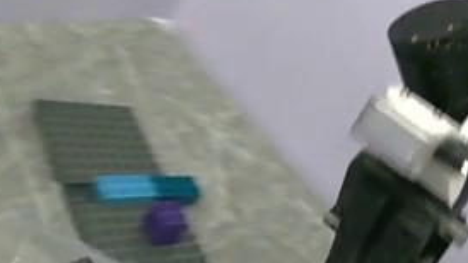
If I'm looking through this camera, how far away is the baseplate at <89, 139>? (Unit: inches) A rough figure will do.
approx. 31 inches

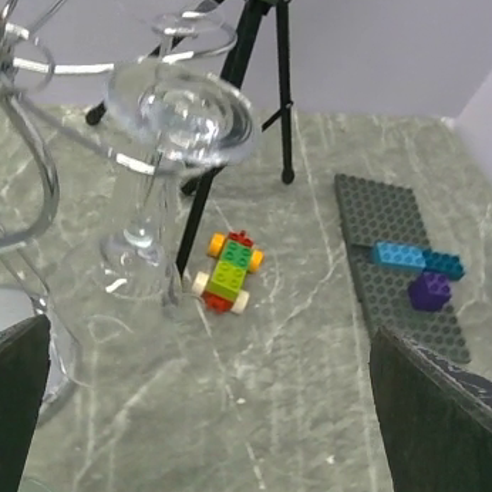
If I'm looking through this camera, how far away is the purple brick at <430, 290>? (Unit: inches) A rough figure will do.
approx. 26 inches

